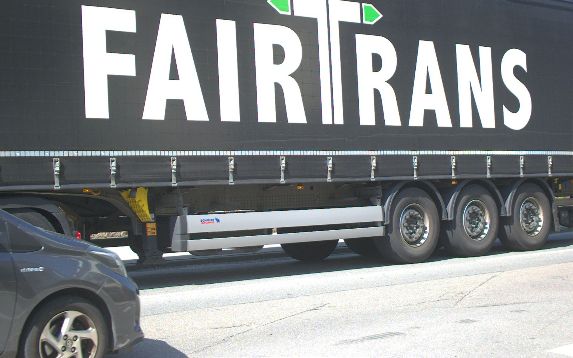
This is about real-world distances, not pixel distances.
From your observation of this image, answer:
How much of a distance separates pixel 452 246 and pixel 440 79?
7.90ft

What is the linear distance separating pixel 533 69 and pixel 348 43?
3.81 meters

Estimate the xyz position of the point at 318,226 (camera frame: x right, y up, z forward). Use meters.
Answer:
(0.42, -0.64, 12.82)

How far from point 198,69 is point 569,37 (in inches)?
282

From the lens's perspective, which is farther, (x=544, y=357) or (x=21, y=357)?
(x=544, y=357)

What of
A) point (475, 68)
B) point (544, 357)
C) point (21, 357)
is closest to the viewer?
point (21, 357)

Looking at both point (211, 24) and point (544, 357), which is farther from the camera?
point (211, 24)

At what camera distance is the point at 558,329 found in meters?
8.64

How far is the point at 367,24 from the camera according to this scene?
13399 mm

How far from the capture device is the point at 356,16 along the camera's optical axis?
13305 mm

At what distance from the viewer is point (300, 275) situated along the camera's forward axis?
13.0m

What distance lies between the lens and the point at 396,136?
13.5m

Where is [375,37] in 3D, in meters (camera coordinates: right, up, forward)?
(1.20, 1.81, 13.47)

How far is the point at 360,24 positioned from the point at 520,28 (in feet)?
11.0

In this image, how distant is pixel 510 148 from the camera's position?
14.8m

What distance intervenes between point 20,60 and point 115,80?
1110 millimetres

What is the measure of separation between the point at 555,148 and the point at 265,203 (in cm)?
531

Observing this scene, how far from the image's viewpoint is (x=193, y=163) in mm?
11806

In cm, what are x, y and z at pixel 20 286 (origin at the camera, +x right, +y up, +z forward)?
(-162, -68, 626)

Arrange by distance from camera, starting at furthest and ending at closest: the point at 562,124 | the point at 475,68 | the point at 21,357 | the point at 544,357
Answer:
the point at 562,124 > the point at 475,68 > the point at 544,357 > the point at 21,357

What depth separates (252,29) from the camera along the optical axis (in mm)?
12172

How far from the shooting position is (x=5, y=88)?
1010 cm
